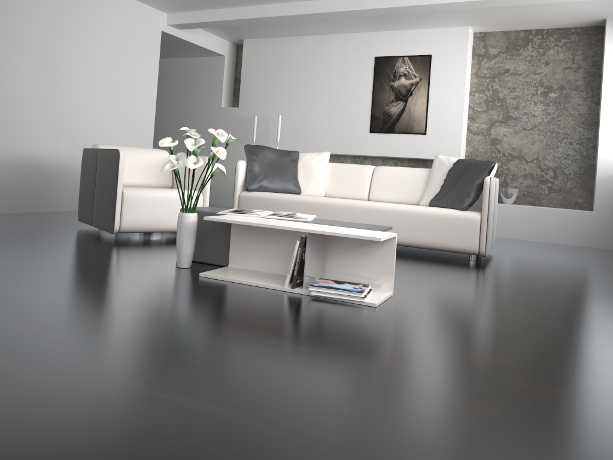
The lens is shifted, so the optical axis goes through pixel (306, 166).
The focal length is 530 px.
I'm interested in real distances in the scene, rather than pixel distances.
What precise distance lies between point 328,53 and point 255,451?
6500 mm

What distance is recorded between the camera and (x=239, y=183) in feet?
15.9

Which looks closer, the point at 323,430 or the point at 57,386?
the point at 323,430

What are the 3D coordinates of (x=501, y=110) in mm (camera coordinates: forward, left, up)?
(6454, -2393, 688)

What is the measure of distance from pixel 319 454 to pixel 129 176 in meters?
3.64

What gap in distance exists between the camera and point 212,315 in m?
2.07

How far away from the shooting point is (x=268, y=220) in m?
2.83

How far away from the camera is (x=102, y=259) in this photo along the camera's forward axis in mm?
3071

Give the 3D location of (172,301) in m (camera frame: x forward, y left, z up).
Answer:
(2.24, 0.57, -0.57)

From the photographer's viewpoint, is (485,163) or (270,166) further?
(270,166)

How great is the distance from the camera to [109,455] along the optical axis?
3.41 feet

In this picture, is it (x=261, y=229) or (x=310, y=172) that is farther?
(x=310, y=172)

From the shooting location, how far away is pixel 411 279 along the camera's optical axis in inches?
123

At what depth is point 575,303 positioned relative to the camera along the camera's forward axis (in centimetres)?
278

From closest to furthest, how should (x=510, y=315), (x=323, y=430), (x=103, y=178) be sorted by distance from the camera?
1. (x=323, y=430)
2. (x=510, y=315)
3. (x=103, y=178)

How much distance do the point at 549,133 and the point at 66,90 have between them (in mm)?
5428

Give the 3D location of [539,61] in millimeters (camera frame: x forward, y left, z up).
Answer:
(6288, -2782, 1249)

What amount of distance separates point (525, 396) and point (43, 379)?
1311mm

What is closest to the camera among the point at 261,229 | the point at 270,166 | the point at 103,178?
the point at 261,229

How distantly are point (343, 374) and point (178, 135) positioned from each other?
7166 millimetres

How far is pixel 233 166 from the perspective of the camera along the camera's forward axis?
308 inches

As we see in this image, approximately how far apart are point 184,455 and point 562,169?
6029mm

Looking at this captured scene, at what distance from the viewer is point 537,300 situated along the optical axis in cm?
279
